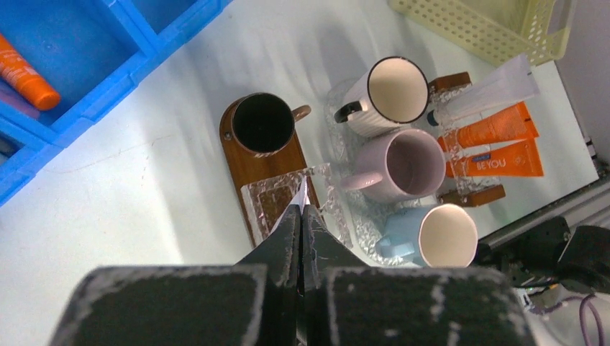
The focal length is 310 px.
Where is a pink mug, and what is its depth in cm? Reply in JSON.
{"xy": [401, 158], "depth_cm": 46.8}
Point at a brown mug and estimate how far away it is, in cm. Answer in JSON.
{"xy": [263, 118], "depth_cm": 36.0}
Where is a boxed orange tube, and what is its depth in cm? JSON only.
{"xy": [509, 125], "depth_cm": 37.5}
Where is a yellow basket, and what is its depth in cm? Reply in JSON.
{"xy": [501, 30], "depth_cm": 47.3}
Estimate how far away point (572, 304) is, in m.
0.54
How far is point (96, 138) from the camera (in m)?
0.39
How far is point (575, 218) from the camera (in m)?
0.56
